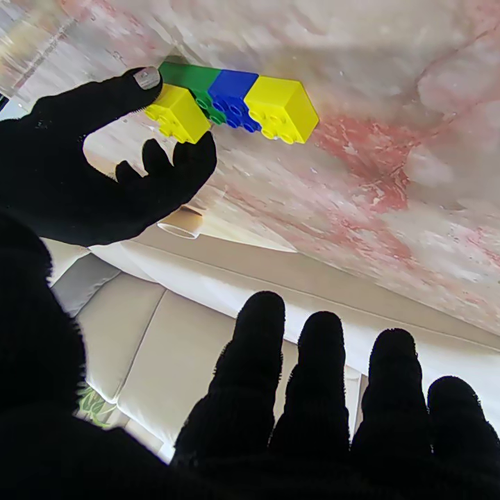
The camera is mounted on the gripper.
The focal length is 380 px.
**Question:** If the yellow brick located at (281, 110) stays put and the green brick located at (192, 77) is nudged so they separate, which way is the green brick located at (192, 77) nudged, right or left, as the camera sees it?
**Answer:** left

**Question:** In the camera's view, which way would the green brick located at (192, 77) need to slide to line up with the yellow brick located at (281, 110): left or right?
**Answer:** right

